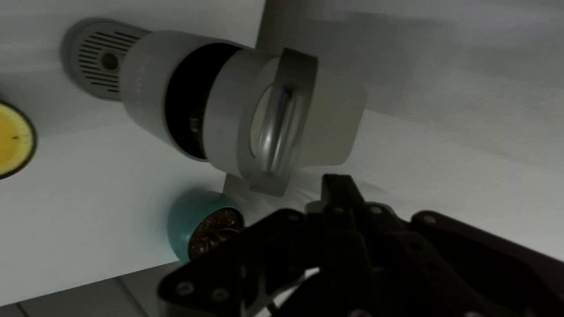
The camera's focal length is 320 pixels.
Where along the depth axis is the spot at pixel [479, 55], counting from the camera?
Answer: Somewhere near 22 in.
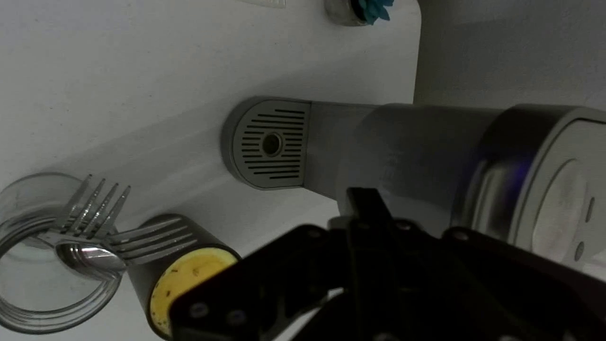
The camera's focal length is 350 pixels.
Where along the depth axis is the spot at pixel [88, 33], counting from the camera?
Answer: Somewhere near 12 in.
